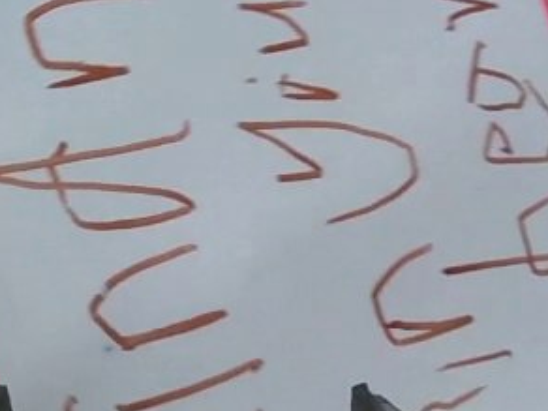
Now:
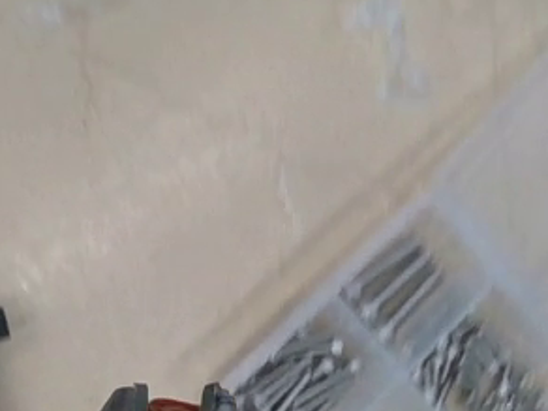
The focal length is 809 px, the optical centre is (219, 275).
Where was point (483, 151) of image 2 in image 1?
out of view
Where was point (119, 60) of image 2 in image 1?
out of view
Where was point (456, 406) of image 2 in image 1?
out of view
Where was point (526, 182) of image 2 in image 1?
out of view
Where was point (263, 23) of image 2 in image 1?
out of view
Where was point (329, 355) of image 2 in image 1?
out of view
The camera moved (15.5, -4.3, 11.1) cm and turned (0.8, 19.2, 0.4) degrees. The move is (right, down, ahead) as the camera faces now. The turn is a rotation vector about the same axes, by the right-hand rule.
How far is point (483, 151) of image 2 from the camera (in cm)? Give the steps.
Match in image 1: out of view, so can't triangulate
Depth ~ 39.8 cm
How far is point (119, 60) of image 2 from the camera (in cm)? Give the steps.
Match in image 1: out of view, so can't triangulate
Depth ~ 35.4 cm
